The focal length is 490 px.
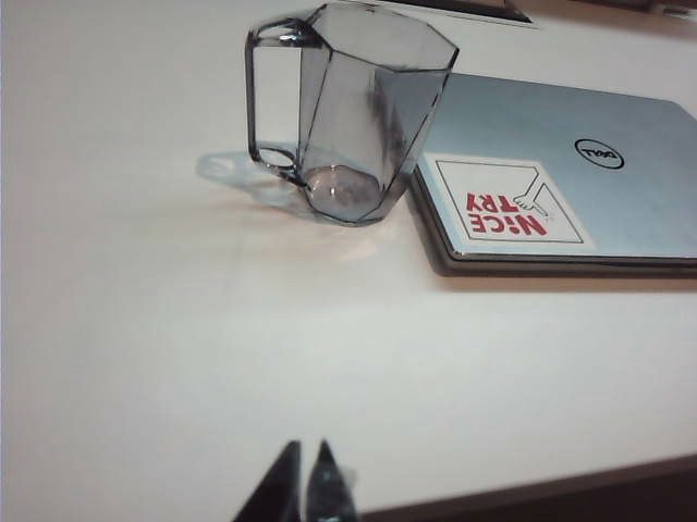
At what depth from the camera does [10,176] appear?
0.272 meters

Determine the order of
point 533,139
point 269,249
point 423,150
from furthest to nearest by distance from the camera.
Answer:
point 533,139 → point 423,150 → point 269,249

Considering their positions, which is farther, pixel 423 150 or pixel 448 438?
pixel 423 150

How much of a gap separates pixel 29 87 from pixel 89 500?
285 millimetres

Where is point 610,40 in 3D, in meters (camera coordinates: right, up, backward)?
(0.342, 0.301, -0.673)

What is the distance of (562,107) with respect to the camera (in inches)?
17.24

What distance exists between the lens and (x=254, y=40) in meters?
0.238

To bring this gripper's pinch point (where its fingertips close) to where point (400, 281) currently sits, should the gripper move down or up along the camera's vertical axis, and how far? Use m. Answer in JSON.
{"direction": "up", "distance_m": 0.027}

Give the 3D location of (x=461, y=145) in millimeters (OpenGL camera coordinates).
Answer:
(74, 84, -356)

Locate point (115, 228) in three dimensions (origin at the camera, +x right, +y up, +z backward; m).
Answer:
(-0.127, 0.018, -0.261)

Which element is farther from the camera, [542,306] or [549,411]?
[542,306]

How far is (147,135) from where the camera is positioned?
1.055 ft

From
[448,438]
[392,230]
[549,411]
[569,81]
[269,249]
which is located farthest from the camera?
[569,81]

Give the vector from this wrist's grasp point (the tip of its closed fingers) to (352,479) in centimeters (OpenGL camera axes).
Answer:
(0.7, -4.8, -10.1)

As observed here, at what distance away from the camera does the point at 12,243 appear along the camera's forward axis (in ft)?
0.792

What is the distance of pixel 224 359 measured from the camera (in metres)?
0.221

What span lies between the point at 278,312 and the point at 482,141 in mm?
211

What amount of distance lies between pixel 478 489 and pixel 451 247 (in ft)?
0.415

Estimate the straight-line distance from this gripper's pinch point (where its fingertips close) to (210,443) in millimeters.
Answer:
116

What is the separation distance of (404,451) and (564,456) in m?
0.074

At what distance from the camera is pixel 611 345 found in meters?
0.275

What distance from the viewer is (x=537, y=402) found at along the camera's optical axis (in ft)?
0.782

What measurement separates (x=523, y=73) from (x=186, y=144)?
0.375 metres

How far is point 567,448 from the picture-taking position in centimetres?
22.5

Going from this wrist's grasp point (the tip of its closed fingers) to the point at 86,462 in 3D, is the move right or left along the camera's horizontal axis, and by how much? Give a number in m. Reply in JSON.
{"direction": "left", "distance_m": 0.089}

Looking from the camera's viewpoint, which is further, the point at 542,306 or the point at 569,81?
the point at 569,81

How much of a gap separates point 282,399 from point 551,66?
511mm
